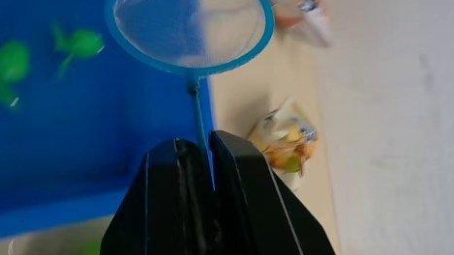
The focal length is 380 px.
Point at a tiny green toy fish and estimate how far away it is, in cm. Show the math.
Position in the image: (84, 42)
Edge pixels: (55, 50), (102, 43)
Span in pixels = √((102 − 55)² + (50 − 43)²) = 48 px
Actual span ≈ 3.4 cm
Depth = focal length × actual span / span in pixels = 380 × 3.4 / 48 = 26.9 cm
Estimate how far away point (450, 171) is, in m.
0.552
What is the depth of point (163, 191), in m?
0.067
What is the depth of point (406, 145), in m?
0.587
